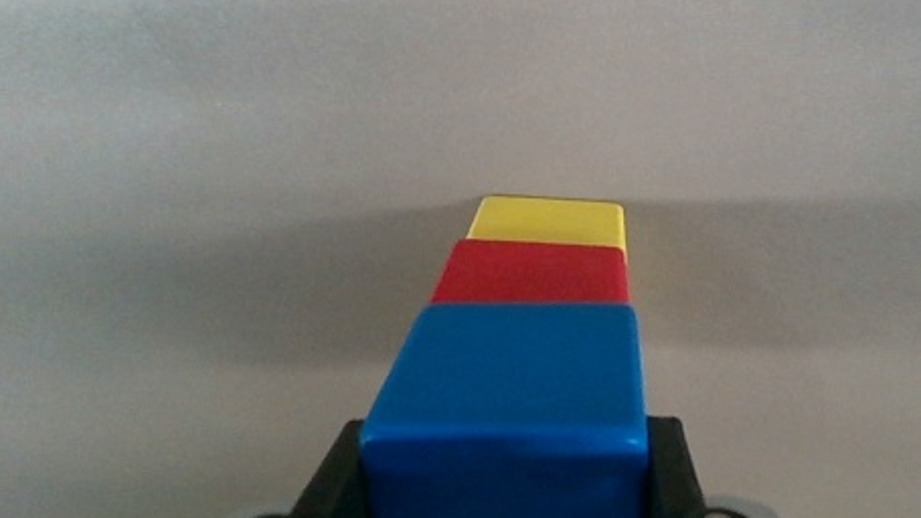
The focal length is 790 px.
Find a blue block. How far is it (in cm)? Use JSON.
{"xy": [507, 427], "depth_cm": 13.1}
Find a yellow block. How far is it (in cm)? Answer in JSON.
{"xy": [507, 217], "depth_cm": 25.5}
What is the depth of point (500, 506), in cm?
13.2
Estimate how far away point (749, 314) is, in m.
0.283
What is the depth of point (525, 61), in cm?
25.9
